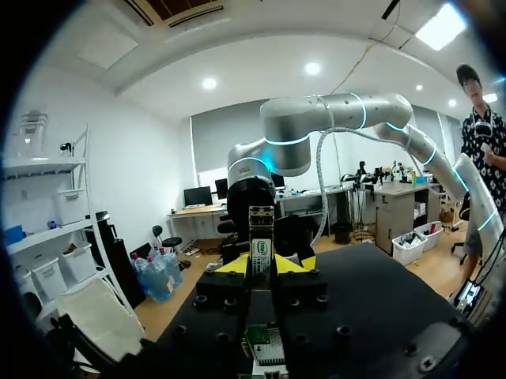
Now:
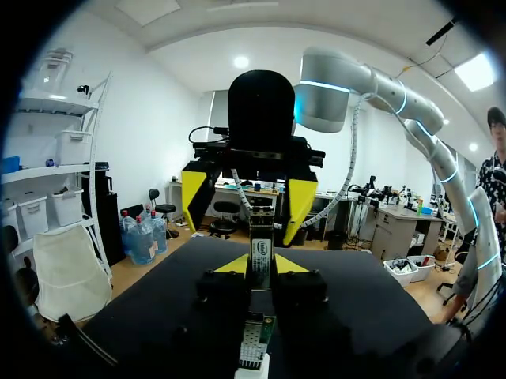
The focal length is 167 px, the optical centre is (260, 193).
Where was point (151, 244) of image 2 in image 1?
[167, 279]
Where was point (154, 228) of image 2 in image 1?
[166, 264]
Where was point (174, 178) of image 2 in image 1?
[172, 210]
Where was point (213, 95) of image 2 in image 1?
[190, 121]
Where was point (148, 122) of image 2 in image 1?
[135, 163]
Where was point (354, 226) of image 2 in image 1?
[356, 213]
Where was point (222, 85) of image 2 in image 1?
[197, 109]
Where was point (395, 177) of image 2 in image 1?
[384, 155]
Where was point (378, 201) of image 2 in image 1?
[372, 185]
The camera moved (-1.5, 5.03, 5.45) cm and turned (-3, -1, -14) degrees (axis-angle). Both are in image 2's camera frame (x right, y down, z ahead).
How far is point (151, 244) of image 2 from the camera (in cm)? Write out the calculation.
Match in image 1: (167, 279)
Lens distortion: too large to triangulate
Depth by eye ~ 139.4 cm
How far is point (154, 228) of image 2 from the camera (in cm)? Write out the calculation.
Match in image 1: (166, 264)
Lens distortion: too large to triangulate
Depth by eye ~ 149.1 cm
